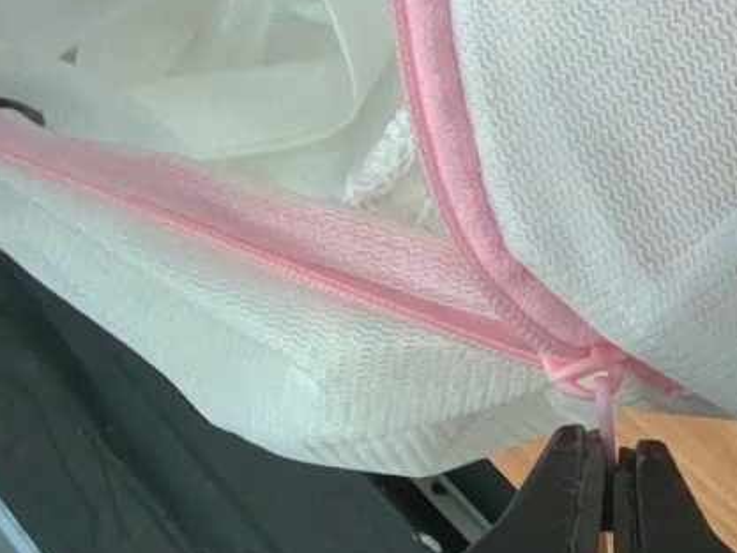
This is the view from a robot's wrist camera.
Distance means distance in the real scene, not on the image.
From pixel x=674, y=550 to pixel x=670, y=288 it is 3.3 cm.
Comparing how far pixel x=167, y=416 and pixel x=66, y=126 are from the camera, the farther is pixel x=167, y=416.
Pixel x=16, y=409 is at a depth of 37.8 cm.
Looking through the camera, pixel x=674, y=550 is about 9.6 cm away.
